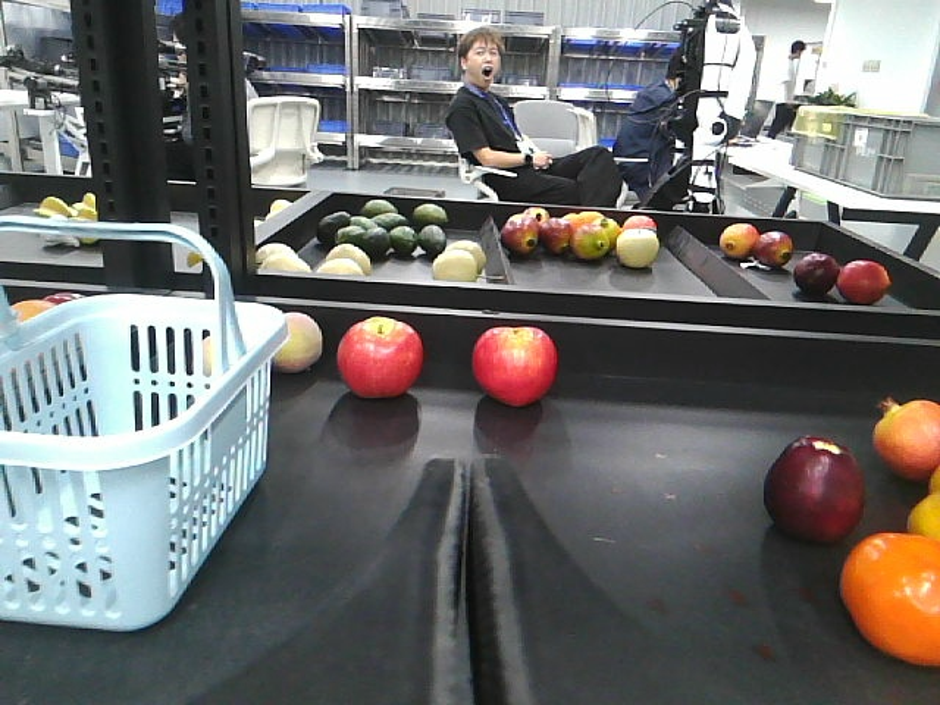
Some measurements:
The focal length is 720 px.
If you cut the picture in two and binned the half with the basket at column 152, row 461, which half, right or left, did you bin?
left
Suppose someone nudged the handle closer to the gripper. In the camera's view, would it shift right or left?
right
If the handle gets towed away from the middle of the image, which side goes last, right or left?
right
